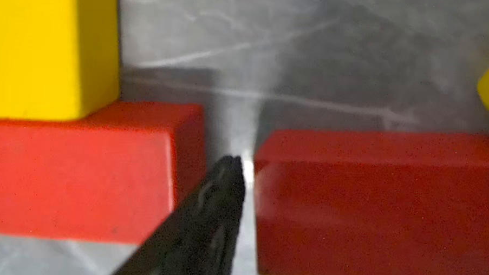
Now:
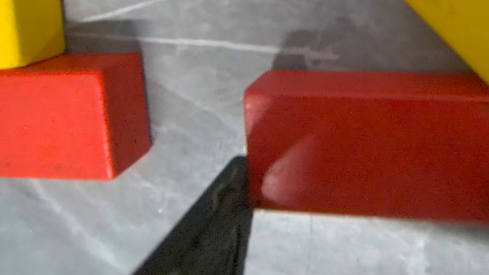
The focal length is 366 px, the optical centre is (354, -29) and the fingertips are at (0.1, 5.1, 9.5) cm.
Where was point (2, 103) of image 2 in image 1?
[55, 157]
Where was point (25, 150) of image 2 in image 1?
[75, 210]
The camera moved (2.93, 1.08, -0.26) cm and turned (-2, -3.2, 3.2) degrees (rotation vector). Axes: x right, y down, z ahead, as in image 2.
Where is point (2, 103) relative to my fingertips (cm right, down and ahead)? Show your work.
Same point in image 1: (55, 157)
Lens distortion: small
With the camera's turn undone = (55, 157) rotated by (2, 3.2, -3.2) degrees = (102, 149)
Shift in x = 102 - 2 = 100 px
Pixels from centre = 102 - 354 = -252 px
Depth = (focal length × move right - pixels from centre × move ahead) / shift = (366 × 2.93 - (-252) × (-0.26)) / 100 = (1072.38 - 65.52) / 100 = 1006.86 / 100 = 10.1 cm
Right of the camera ≈ -9.8 cm
Down from the camera ≈ 3.4 cm
Offset = (right, down, depth) - fingertips = (-9.8, 3.4, 10.1) - (0.1, 5.1, 9.5) = (-9.9, -1.7, 0.6) cm
Between the fingers? no
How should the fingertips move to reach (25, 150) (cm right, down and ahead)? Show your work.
Same point in image 1: (75, 210)
Lens distortion: small
With the camera's turn undone = (75, 210) rotated by (2, 3.2, -3.2) degrees = (124, 197)
Shift in x = 124 - 25 = 99 px
Pixels from centre = 124 - 354 = -230 px
Depth = (focal length × move right - pixels from centre × move ahead) / shift = (366 × 2.93 - (-230) × (-0.26)) / 99 = (1072.38 - 59.8) / 99 = 1012.58 / 99 = 10.2 cm
Right of the camera ≈ -9.2 cm
Down from the camera ≈ 4.7 cm
Offset = (right, down, depth) - fingertips = (-9.2, 4.7, 10.2) - (0.1, 5.1, 9.5) = (-9.3, -0.4, 0.7) cm
Between the fingers? no
